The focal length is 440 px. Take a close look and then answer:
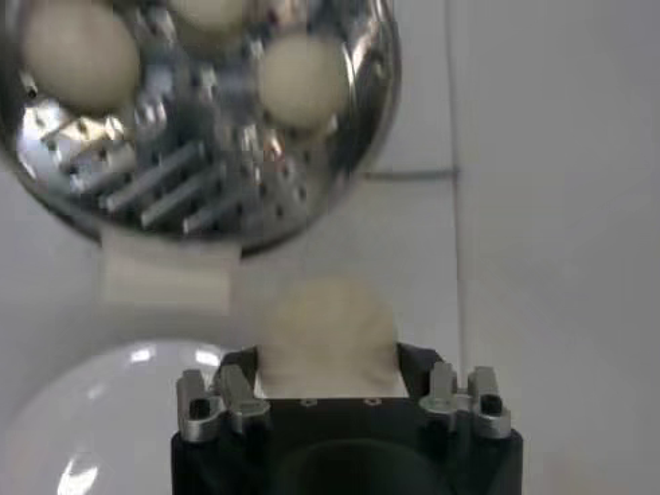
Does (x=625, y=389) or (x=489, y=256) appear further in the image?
(x=489, y=256)

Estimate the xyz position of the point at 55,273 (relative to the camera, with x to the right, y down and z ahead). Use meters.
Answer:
(-0.275, 0.026, 0.427)

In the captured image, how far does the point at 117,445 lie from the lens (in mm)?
412

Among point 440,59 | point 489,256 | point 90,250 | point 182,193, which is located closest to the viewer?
point 182,193

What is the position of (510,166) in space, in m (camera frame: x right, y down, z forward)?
(0.202, -0.091, 0.509)

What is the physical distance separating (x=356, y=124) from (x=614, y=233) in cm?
23.8

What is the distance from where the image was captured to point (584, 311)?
1.332 ft

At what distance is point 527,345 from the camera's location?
46.6 cm

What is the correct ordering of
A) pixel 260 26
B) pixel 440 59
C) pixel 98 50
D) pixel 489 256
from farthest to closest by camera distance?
pixel 440 59 → pixel 489 256 → pixel 260 26 → pixel 98 50

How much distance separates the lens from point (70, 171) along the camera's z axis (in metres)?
0.314

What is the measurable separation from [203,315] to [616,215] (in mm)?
397

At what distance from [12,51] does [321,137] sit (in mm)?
241

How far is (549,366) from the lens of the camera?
1.438 ft

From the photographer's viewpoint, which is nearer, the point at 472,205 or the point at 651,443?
the point at 651,443

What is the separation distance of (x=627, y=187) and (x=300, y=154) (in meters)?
0.273

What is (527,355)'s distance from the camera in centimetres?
46.5

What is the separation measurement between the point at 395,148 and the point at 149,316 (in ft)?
1.170

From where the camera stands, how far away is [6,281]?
41.3 cm

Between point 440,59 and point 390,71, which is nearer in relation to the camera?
point 390,71

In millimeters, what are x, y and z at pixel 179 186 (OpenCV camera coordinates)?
(-118, -48, 342)

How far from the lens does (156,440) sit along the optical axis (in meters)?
0.424

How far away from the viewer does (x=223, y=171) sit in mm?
355

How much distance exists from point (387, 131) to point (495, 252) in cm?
26.8
